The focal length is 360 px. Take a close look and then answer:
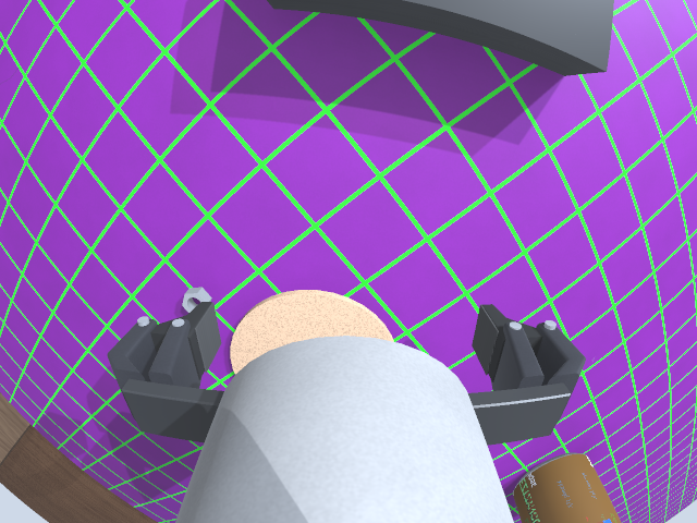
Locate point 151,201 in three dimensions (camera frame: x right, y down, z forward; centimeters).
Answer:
(-9.4, -2.9, 15.2)

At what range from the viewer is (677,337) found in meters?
0.181

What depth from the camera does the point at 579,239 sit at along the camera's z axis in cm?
15.5

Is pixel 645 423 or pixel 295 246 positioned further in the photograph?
pixel 645 423

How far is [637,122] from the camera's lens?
13.0 centimetres

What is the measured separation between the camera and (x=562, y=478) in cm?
20.2

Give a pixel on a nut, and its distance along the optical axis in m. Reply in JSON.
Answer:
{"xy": [196, 293], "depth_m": 0.163}

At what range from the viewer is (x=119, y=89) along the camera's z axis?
0.131 meters

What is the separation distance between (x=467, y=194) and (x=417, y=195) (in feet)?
0.074

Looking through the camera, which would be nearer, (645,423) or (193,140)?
(193,140)

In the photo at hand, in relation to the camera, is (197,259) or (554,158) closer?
(554,158)

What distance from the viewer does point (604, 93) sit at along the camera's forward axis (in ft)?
0.414

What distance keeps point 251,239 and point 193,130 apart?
56 millimetres

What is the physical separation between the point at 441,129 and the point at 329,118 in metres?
0.047

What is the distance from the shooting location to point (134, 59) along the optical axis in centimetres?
12.5

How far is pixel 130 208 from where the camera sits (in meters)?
0.154

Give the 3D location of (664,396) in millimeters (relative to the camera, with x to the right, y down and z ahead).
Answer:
(270, 115, 206)

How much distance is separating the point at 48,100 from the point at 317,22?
14.8 centimetres
